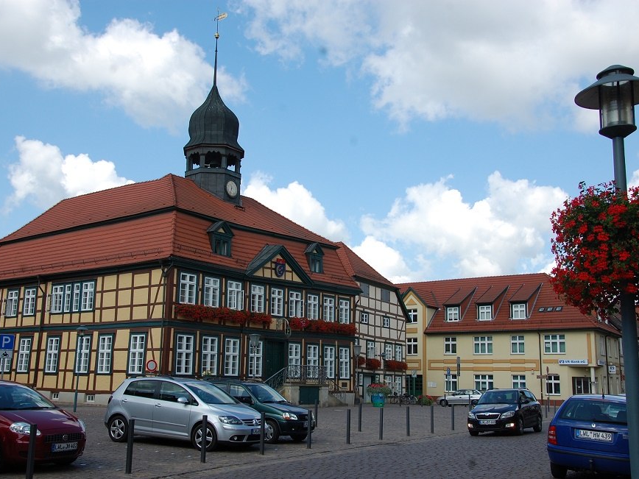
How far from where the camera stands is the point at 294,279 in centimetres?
4167

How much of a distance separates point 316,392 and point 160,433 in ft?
74.6

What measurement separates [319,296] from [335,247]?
4563 mm

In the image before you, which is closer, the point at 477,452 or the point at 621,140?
the point at 621,140

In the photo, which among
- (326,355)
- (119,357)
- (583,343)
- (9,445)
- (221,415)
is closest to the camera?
(9,445)

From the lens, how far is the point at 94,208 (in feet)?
139

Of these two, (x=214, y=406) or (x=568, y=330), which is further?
(x=568, y=330)

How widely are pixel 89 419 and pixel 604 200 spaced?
20.4m

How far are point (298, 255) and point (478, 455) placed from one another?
26.6 meters

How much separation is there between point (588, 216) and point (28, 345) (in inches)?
1413

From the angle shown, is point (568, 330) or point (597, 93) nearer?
point (597, 93)

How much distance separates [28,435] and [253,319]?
2610cm

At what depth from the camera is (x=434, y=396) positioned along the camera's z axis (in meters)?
60.9

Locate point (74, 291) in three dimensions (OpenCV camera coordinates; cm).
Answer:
(-1254, 264, 3797)

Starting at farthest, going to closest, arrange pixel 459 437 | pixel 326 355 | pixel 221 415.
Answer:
pixel 326 355 → pixel 459 437 → pixel 221 415

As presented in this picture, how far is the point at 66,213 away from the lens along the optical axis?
44.2 meters

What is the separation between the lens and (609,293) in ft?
30.9

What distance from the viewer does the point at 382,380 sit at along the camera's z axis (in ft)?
175

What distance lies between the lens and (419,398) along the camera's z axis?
52673 millimetres

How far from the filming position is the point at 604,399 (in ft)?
43.4

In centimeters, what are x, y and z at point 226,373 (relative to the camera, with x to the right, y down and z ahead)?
(-464, 667, 3700)

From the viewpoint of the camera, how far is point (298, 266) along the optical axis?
136 feet

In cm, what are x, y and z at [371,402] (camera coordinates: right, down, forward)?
(339, 1064, 4877)
